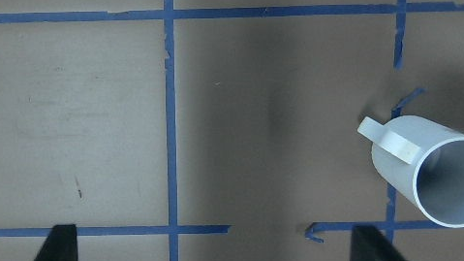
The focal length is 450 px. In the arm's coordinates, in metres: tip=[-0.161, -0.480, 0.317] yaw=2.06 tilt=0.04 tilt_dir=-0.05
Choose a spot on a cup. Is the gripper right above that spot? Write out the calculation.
Cup: pixel (449, 184)
Going straight down, the gripper lands at: (193, 87)
Offset right in the image ≈ 0.257 m
Offset up in the image ≈ -0.095 m
Image right, in the arm's axes = (cos(yaw), sin(yaw)) = (cos(2.06), sin(2.06)) = (-0.470, 0.883)
Image up, in the arm's axes = (-sin(yaw), cos(yaw)) = (-0.883, -0.470)
Move = offset right × image right + offset up × image up = 0.257 × (-0.470, 0.883) + (-0.095) × (-0.883, -0.470) = (-0.037, 0.272) m
Target = tip + move = (-0.161, -0.480) + (-0.037, 0.272) = (-0.198, -0.208) m
Distance to move = √((-0.037)² + 0.272²) = 0.275 m
Lined up (within 0.02 m)? 0.275 ≥ 0.02, so no
